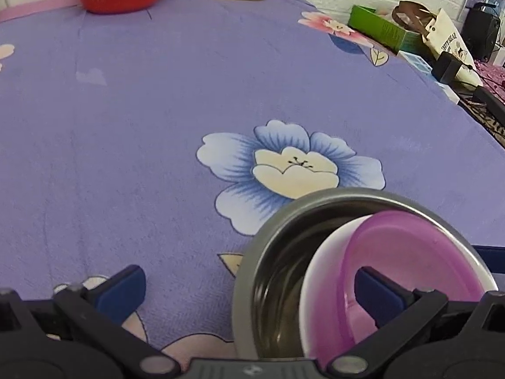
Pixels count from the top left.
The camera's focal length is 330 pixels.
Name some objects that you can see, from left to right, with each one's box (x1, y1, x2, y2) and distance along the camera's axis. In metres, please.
1. metal bowl: [232, 188, 494, 360]; 0.146 m
2. white plate: [299, 216, 498, 358]; 0.123 m
3. pink plastic bowl: [300, 211, 497, 366]; 0.147 m
4. green box: [348, 5, 430, 57]; 0.814 m
5. white tote bag: [392, 1, 483, 87]; 0.754 m

